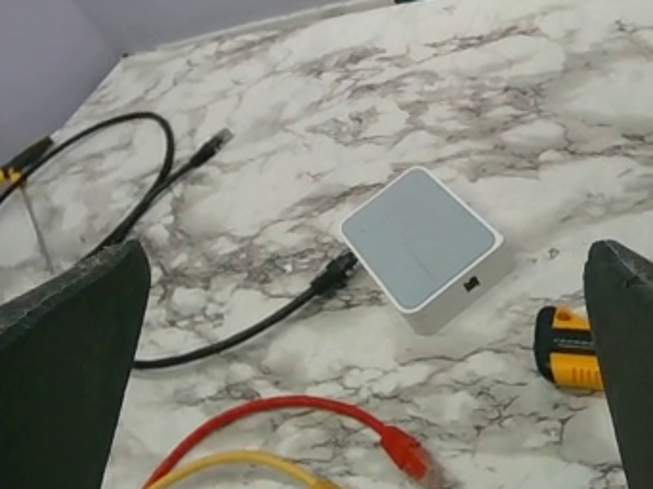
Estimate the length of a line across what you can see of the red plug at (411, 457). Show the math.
Real size: about 3.9 cm
Edges: (383, 429), (440, 486)
Size in the image = sqrt((440 - 383)^2 + (486 - 429)^2) = 81 px
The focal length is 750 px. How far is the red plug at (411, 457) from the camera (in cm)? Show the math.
Distance = focal length * real size / size in the image = 750 * 3.9 / 81 = 36.1 cm
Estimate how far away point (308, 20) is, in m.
0.779
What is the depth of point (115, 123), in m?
0.810
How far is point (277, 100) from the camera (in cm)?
68.1
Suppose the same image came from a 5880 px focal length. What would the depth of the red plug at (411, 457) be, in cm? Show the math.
Distance = focal length * real size / size in the image = 5880 * 3.9 / 81 = 283.1 cm
